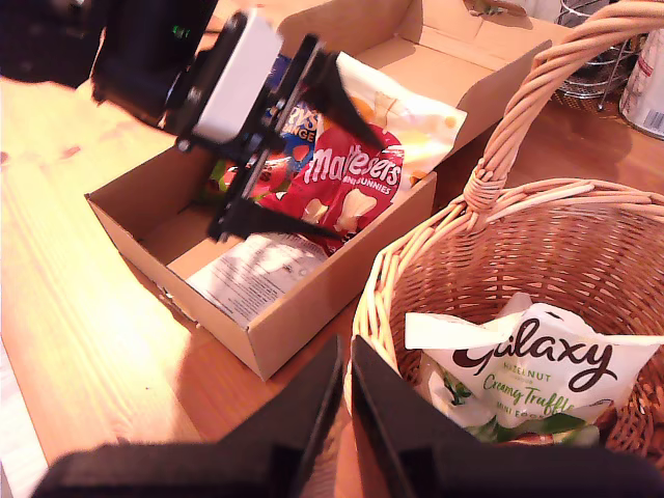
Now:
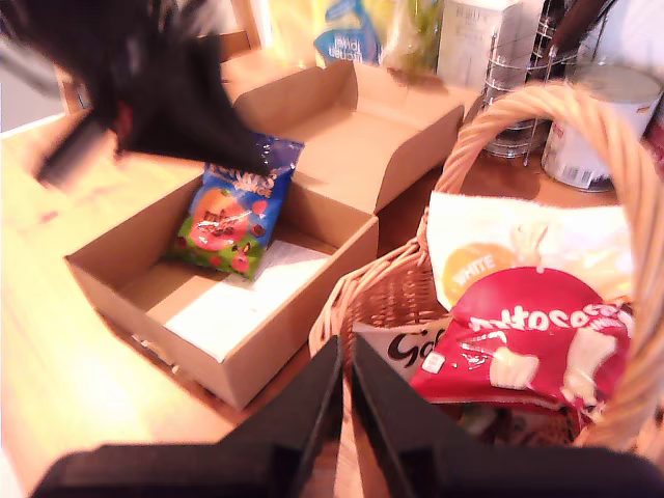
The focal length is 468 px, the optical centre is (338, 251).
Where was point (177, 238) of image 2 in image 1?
[209, 181]
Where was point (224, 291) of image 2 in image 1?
[258, 243]
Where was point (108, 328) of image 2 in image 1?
[132, 273]
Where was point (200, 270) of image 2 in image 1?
hidden
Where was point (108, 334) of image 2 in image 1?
[132, 279]
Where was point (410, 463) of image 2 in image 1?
on the gripper
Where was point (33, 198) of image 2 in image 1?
[54, 132]
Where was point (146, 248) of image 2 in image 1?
[173, 190]
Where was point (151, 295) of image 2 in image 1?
[179, 242]
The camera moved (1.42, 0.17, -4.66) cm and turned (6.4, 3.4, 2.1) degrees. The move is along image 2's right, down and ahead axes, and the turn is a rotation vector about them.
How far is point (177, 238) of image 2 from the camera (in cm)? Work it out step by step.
Same point in image 1: (209, 181)
Lens distortion: small
Without the rotation = (209, 181) rotated by (-6.4, -3.4, -2.1) degrees = (178, 238)
Parallax in x = 178 - 177 = 1 px, too small to triangulate
Depth ≈ 47.9 cm
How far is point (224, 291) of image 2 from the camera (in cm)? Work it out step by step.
Same point in image 1: (258, 243)
Lens distortion: small
Without the rotation = (258, 243) rotated by (-6.4, -3.4, -2.1) degrees = (229, 299)
Parallax in y = 299 - 291 = 8 px, too small to triangulate
Depth ≈ 46.1 cm
